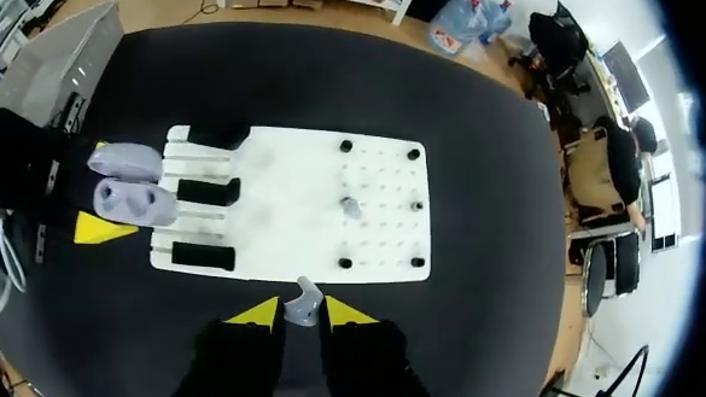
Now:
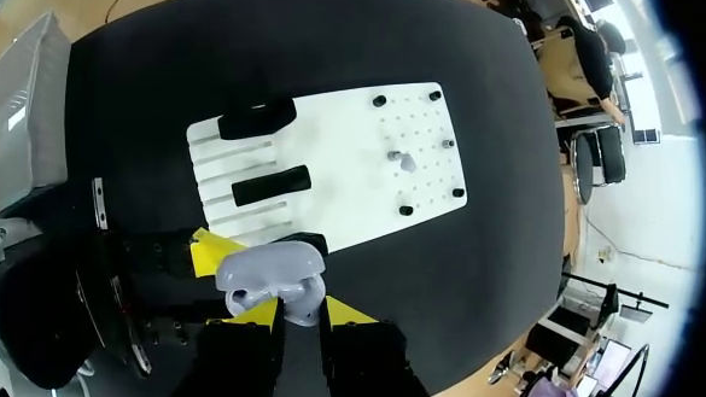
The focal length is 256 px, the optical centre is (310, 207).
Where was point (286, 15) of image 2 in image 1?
[289, 56]
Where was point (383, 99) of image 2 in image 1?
[348, 145]
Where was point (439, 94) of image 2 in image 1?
[419, 154]
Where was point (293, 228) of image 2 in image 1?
[222, 242]
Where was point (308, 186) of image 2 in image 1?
[236, 199]
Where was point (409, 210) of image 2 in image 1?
[348, 264]
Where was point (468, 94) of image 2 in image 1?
[458, 163]
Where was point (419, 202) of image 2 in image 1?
[366, 259]
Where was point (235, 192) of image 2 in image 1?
[180, 187]
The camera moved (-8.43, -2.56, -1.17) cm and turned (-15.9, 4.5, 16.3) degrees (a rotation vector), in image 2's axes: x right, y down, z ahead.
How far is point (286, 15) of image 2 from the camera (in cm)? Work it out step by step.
Match in image 1: (289, 56)
Lens distortion: too large to triangulate
Depth ≈ 23.3 cm
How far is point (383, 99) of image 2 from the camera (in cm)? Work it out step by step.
Match in image 1: (348, 145)
Lens distortion: too large to triangulate
Depth ≈ 24.1 cm
